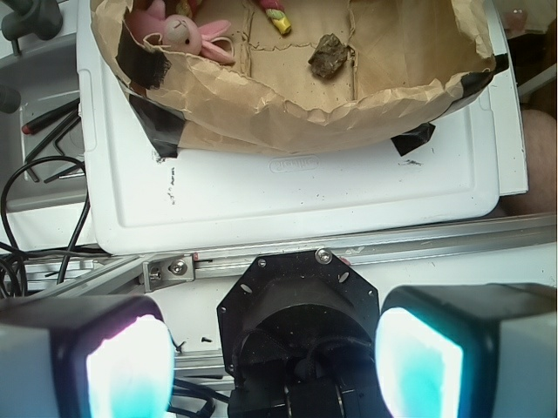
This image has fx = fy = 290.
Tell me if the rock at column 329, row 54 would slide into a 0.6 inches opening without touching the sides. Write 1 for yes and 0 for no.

0

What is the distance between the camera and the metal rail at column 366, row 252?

10.7 inches

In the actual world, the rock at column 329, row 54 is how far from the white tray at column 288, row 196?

5.3 inches

